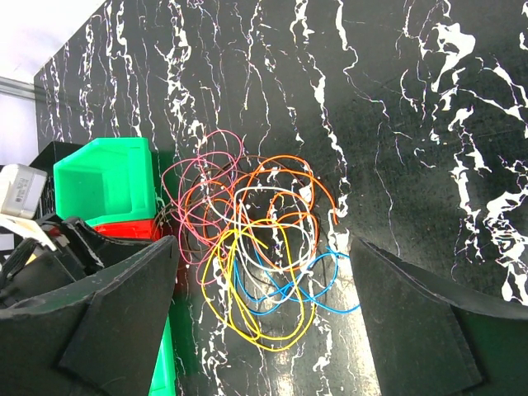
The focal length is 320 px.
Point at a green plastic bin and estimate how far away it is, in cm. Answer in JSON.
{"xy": [105, 181], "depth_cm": 57.1}
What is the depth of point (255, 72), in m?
0.390
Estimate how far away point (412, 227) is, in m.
0.286
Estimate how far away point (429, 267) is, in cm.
27.8
